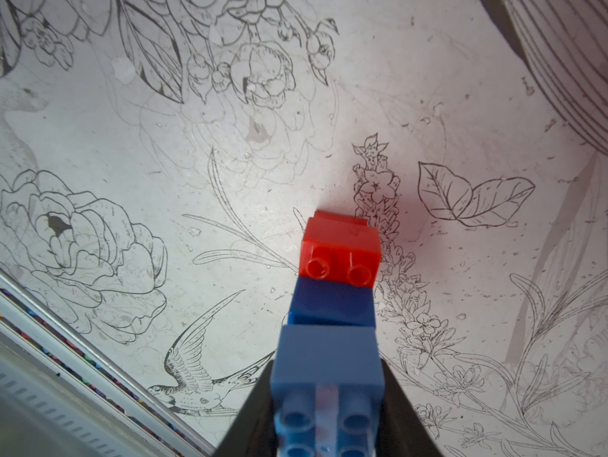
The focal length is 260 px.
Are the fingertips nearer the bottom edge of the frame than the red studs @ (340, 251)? yes
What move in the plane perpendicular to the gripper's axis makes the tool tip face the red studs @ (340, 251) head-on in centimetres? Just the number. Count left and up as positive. -0.5, 3.4
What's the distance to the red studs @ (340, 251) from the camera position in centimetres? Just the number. 10.3
